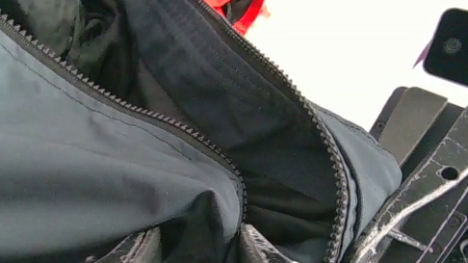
Operator: Would moving the gripper left in the camera's view bring it closer to the long dark zipper at [41, 53]?
Robot: Yes
Operator: If the camera had to dodge the long dark zipper at [41, 53], which way should it dodge, right or left?
Robot: Right
